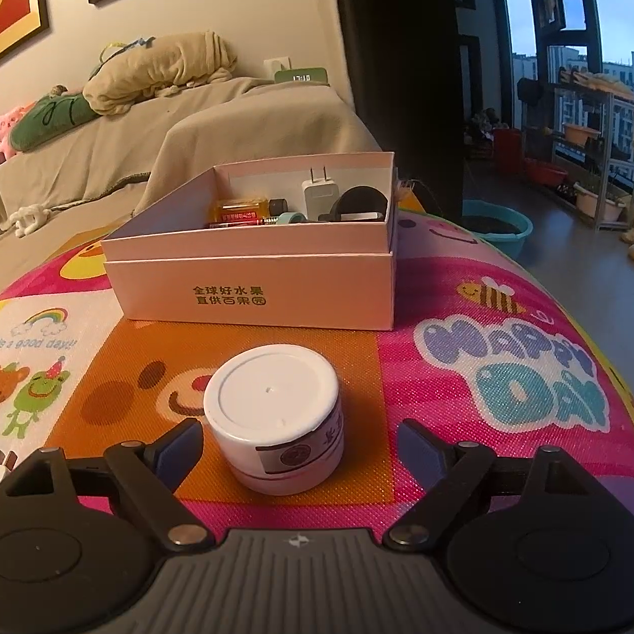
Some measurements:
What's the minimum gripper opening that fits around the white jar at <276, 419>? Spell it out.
five centimetres
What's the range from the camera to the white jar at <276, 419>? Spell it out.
thirteen centimetres
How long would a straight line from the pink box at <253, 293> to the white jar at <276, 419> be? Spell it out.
eleven centimetres
